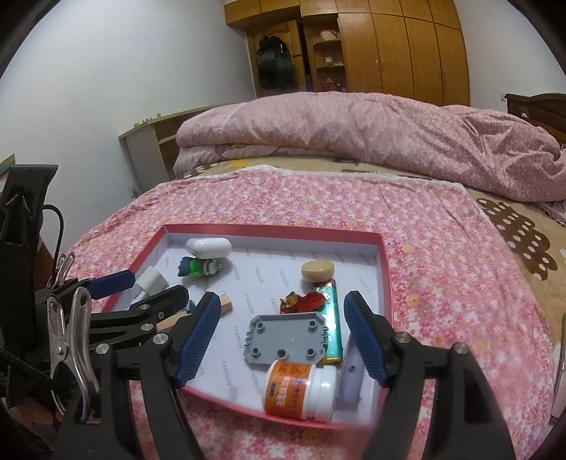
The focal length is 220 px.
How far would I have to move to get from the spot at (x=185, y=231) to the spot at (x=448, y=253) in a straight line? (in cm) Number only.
34.3
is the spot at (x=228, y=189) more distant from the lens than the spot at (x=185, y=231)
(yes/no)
yes
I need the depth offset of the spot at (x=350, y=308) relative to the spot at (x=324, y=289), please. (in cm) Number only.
-7.9
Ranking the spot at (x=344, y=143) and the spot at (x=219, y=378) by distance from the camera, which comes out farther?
spot at (x=344, y=143)
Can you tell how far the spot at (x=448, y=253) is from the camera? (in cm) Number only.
21.5
